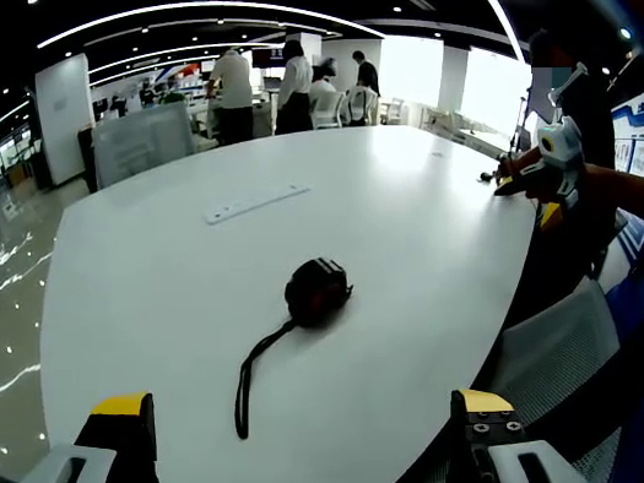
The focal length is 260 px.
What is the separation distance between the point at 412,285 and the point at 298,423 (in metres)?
0.286

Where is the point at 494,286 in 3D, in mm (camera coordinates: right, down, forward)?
(345, 79, 428)

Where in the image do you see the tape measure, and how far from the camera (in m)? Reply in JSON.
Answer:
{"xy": [318, 289], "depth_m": 0.323}

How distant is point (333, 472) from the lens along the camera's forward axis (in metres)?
0.187

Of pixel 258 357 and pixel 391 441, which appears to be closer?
pixel 391 441

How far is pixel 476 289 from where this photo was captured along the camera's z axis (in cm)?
41.7

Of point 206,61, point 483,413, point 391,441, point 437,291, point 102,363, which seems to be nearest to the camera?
point 483,413

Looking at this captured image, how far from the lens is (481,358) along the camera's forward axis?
0.301m

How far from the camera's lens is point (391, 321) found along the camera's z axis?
0.355 meters

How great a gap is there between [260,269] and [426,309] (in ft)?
0.916

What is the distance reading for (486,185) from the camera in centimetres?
90.8

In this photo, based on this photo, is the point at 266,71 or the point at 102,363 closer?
the point at 102,363

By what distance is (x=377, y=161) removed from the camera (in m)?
0.943

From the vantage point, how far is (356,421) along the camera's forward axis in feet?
0.776

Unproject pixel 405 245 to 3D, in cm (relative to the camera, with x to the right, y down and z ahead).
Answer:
(16.9, 0.7, 50.9)

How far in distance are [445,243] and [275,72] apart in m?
4.579

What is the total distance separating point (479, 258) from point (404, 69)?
524.2cm

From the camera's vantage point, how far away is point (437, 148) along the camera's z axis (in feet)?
4.197
